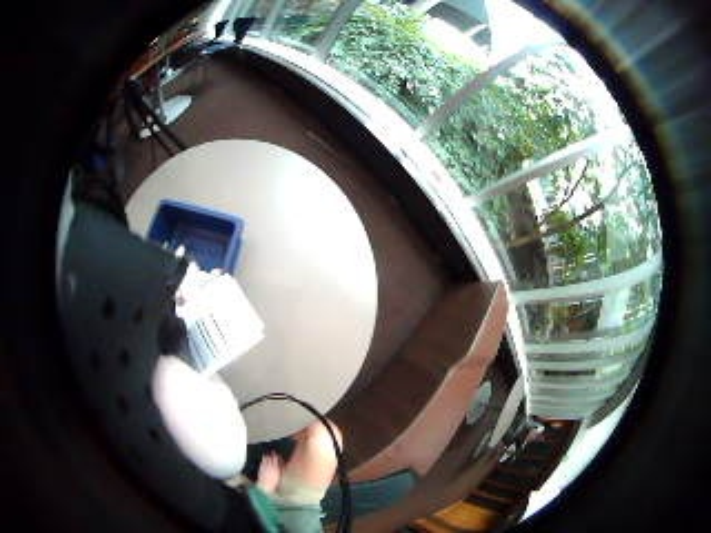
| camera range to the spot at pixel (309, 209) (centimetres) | 45.4 |
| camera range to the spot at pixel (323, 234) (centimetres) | 45.8 |
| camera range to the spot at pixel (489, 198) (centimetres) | 100.7 |
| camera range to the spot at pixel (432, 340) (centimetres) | 88.7 |
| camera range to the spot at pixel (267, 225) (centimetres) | 39.8 |
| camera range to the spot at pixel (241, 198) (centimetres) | 37.5 |
